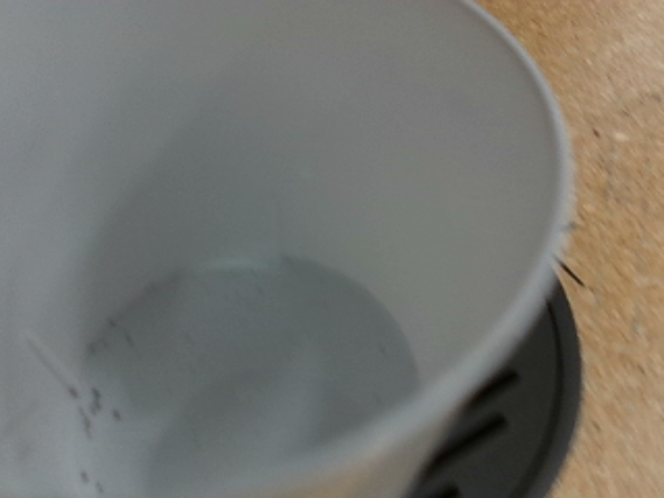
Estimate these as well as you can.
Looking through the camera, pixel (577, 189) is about 20.1 centimeters away.
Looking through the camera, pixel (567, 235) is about 19.1 centimeters away.
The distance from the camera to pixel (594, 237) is 19.0 centimeters.
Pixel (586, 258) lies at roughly 18.6 centimeters from the camera.
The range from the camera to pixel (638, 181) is 20.3 centimeters.
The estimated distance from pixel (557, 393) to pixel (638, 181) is 10.2 centimeters.
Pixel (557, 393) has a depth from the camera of 13.1 centimeters.
